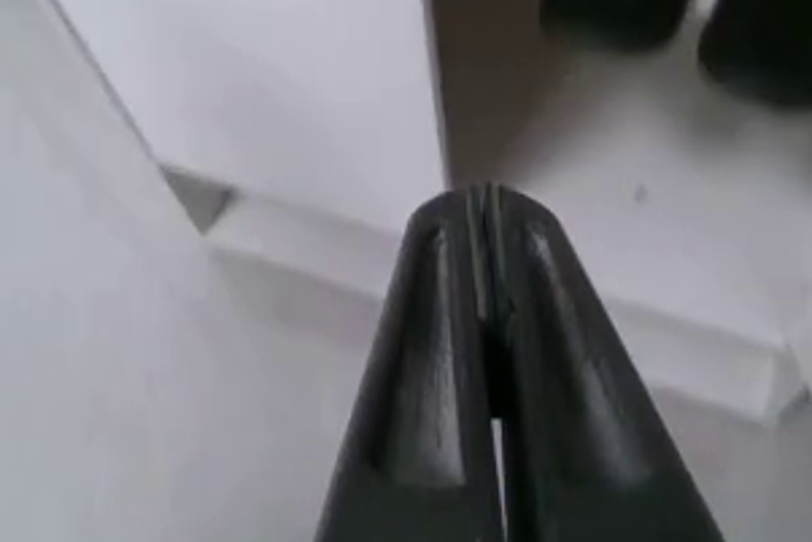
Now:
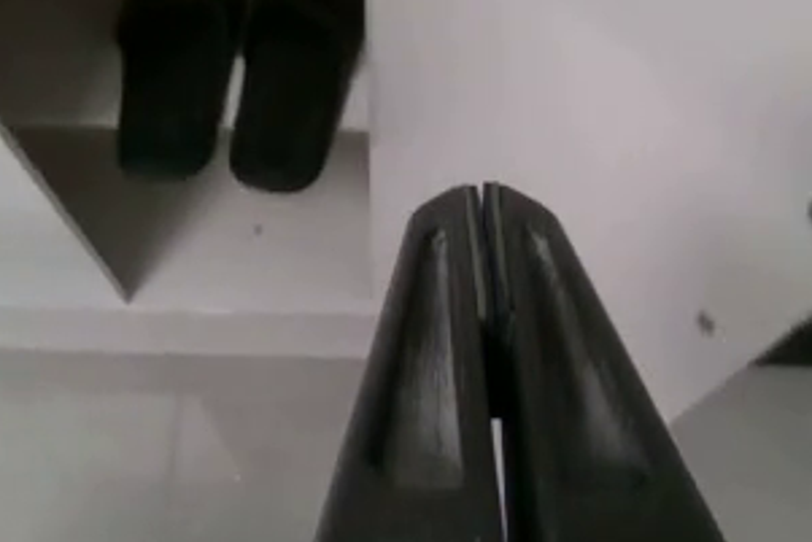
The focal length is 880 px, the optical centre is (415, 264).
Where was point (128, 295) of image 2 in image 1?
hidden
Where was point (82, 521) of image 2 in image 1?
[320, 477]
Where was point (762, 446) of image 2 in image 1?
out of view
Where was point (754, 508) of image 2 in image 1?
out of view
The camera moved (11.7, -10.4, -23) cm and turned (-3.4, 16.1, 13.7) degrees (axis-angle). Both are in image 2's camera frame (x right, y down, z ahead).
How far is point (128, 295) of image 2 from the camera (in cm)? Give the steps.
Match in image 1: hidden, so can't triangulate
Depth by eye ≈ 97.8 cm
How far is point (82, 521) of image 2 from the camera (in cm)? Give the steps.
Match in image 1: (320, 477)
Lens distortion: small
Corrected for the turn = (320, 477) rotated by (3.4, -16.1, -13.7) degrees = (112, 482)
Shift in y = 482 - 521 = -39 px
Pixels from centre = 482 - 264 = 218 px
Depth = (focal length * move down - pixels from centre * move ahead) / shift = (880 * (-10.4) - 218 * (-23)) / (-39) = (-9152 - (-5014)) / (-39) = -4138 / (-39) = 106.1 cm
